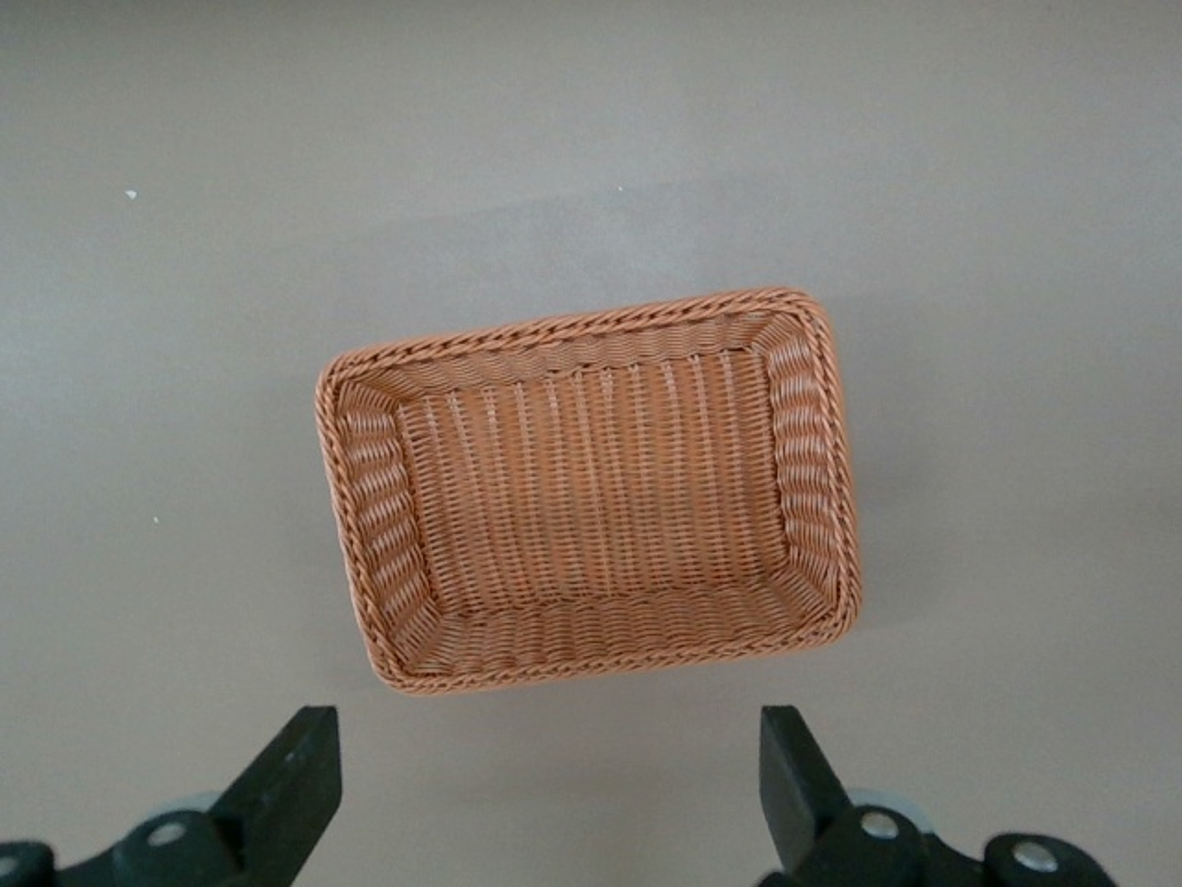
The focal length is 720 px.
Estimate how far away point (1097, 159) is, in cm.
49.4
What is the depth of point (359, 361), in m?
0.468
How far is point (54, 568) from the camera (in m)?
0.560
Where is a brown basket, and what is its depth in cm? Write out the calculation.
Position in the image: (815, 461)
Opposite edges: (340, 533), (846, 459)
Span in the image = √((846 − 340)² + (533 − 459)²) = 511 px
Actual span ≈ 33.8 cm
Distance from the camera = focal length × actual span ÷ span in the image = 720 × 33.8 ÷ 511 = 47.6 cm
